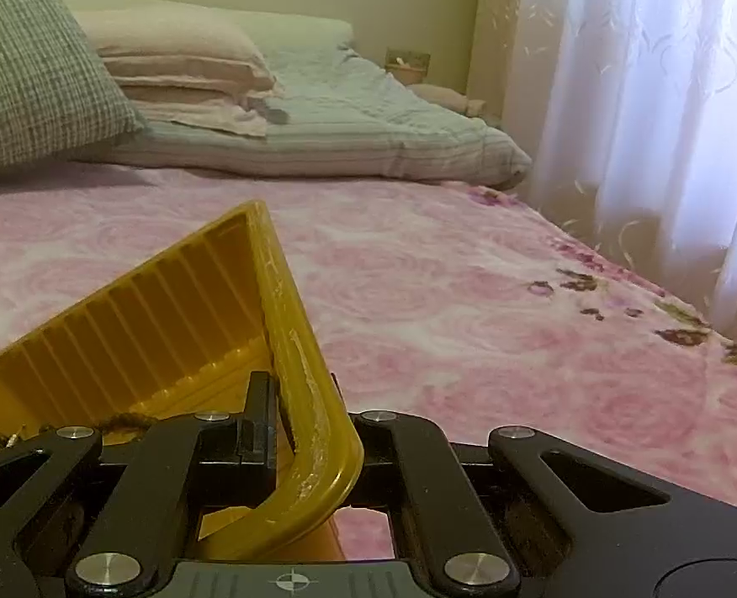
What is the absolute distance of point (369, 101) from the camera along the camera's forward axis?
119.7 centimetres

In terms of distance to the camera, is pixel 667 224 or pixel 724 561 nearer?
pixel 724 561

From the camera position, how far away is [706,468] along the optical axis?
0.39 metres

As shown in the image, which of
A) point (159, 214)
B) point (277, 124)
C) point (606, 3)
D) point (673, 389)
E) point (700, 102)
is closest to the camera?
point (673, 389)

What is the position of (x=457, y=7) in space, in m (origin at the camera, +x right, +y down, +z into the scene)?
(0.363, -1.097, 2.207)

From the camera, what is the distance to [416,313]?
59.9cm

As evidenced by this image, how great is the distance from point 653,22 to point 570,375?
4.165 ft

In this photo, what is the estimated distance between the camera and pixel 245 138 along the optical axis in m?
0.93

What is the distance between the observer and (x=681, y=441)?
41.6 cm

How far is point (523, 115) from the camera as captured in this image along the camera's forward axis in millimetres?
1881

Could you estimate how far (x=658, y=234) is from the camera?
4.711ft

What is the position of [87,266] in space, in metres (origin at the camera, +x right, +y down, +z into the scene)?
(-0.275, -0.029, 0.574)

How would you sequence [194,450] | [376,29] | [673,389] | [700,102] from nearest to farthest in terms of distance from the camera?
[194,450], [673,389], [700,102], [376,29]

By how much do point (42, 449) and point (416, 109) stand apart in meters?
1.18

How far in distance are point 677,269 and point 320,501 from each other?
145.9cm

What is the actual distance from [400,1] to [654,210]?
1259 millimetres

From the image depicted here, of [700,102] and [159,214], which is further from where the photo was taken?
[700,102]

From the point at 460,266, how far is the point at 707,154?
34.58 inches

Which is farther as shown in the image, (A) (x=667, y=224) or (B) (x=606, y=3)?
(B) (x=606, y=3)

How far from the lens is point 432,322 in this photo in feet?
1.91

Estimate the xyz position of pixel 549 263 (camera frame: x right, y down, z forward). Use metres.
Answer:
(0.228, -0.041, 0.768)

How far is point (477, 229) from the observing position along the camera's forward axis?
87.3cm

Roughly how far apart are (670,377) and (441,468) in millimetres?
502
